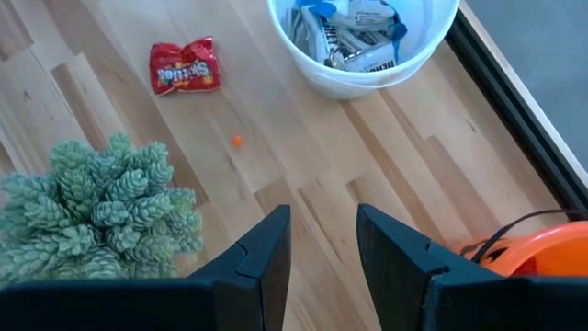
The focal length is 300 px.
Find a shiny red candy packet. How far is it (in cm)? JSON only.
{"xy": [182, 67], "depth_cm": 32.7}
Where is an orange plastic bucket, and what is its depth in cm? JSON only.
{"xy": [527, 256], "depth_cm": 18.8}
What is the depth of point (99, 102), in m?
0.342
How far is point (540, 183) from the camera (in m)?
0.319
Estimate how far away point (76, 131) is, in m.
0.339
